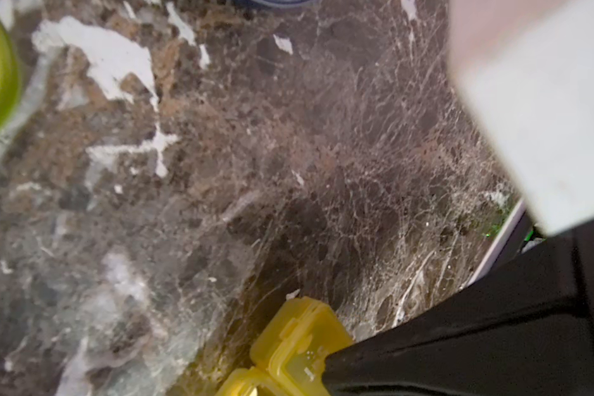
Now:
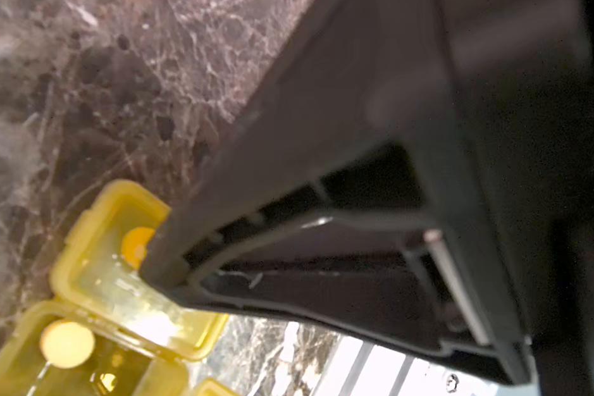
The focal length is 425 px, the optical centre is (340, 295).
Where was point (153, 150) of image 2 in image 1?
[312, 267]
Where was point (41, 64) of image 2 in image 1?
[269, 208]
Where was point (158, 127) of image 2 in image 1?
[318, 251]
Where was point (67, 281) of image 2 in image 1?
[280, 366]
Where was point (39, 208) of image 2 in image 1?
[244, 301]
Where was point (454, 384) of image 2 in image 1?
out of view
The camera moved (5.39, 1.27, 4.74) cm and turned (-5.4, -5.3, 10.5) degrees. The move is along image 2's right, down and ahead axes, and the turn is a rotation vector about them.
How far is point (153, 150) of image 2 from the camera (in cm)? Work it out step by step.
In image 1: (312, 267)
Lens distortion: small, but non-square pixels can throw off triangulation
Depth by eye ~ 12.0 cm
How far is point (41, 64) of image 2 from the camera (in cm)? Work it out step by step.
In image 1: (269, 208)
Lens distortion: small, but non-square pixels can throw off triangulation
Depth by eye ~ 10.1 cm
